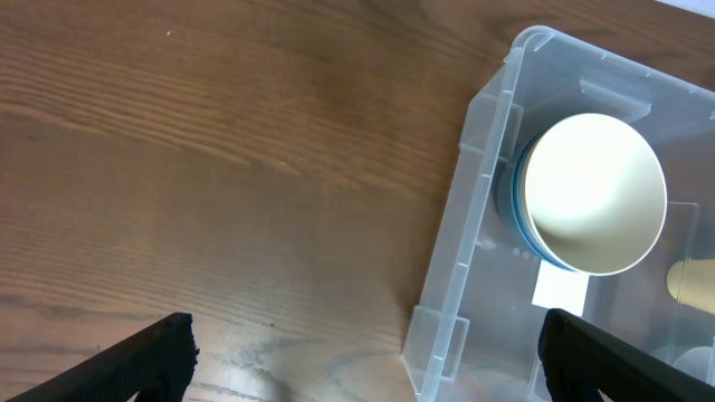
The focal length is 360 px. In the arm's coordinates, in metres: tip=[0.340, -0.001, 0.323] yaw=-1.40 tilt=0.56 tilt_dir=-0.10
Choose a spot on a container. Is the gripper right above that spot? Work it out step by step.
Container: at (470, 357)
Spot straight below the gripper: (310, 253)
Gap right in the picture: about 0.201 m
Gap up in the picture: about -0.130 m
Picture right, in the arm's axes = (cos(yaw), sin(yaw)) = (cos(-1.40), sin(-1.40)) = (0.170, -0.985)
Picture up, in the arm's axes = (-sin(yaw), cos(yaw)) = (0.985, 0.170)
Move = gap right * picture right + gap up * picture up = 0.201 * (0.170, -0.985) + (-0.130) * (0.985, 0.170) = (-0.094, -0.220) m
Goal = tip + move = (0.340, -0.001) + (-0.094, -0.220) = (0.246, -0.221) m
Distance to move = sqrt((-0.094)^2 + (-0.220)^2) = 0.239 m
Lined up (within 0.02 m)? 0.239 >= 0.02, so no
